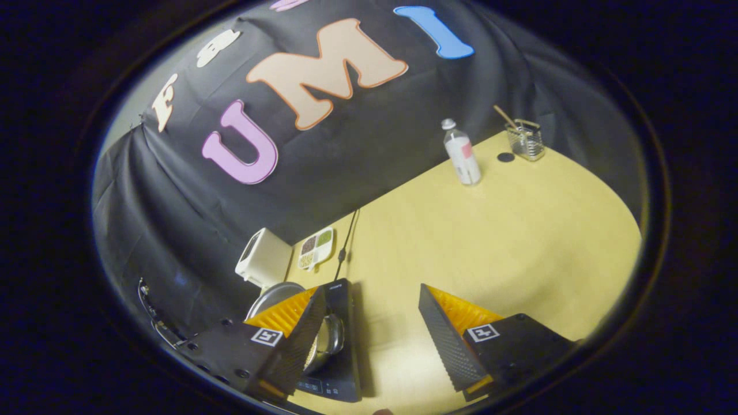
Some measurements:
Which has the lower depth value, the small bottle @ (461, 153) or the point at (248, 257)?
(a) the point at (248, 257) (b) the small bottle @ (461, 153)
(b) the small bottle @ (461, 153)
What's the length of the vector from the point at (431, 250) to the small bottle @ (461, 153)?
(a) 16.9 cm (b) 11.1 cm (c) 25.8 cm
(c) 25.8 cm
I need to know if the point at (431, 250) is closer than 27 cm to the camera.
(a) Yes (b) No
(b) No
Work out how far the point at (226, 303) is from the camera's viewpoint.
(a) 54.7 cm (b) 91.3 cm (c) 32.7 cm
(a) 54.7 cm
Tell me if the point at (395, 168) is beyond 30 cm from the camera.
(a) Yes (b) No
(a) Yes
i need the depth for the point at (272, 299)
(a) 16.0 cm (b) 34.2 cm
(b) 34.2 cm
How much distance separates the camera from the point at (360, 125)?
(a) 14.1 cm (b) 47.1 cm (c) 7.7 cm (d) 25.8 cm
(b) 47.1 cm
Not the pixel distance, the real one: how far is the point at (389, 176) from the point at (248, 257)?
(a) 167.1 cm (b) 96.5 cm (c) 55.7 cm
(c) 55.7 cm
